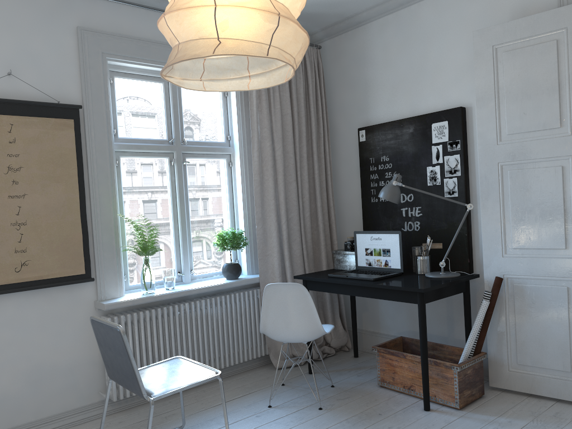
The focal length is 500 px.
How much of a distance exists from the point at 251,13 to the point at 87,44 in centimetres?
268

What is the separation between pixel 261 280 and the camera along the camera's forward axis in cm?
390

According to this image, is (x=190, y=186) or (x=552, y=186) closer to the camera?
(x=552, y=186)

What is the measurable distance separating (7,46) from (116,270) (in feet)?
4.96

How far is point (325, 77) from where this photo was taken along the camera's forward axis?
446cm

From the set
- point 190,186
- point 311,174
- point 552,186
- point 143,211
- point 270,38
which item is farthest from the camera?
point 311,174

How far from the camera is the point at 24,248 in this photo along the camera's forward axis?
2.95 metres

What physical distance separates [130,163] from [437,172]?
2213 millimetres

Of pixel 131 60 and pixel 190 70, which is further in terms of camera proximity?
pixel 131 60

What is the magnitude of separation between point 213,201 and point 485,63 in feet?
7.25

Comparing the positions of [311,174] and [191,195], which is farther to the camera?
[311,174]

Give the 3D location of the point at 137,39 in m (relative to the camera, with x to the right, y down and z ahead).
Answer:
(-1.04, -1.28, 3.44)

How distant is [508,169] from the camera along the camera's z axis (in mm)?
3123

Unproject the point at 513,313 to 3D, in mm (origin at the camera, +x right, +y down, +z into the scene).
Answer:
(1451, 570, 3157)

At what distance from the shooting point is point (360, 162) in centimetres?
415

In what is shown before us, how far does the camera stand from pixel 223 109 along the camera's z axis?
405cm

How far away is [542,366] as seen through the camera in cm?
306

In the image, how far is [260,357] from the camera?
411 centimetres

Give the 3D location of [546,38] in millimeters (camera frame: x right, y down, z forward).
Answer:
(1541, -1095, 2936)

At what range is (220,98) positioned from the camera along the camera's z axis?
160 inches

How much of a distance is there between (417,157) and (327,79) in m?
1.24

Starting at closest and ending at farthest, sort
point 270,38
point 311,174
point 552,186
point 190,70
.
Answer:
point 270,38 → point 190,70 → point 552,186 → point 311,174

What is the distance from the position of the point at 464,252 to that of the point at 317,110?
1744 mm
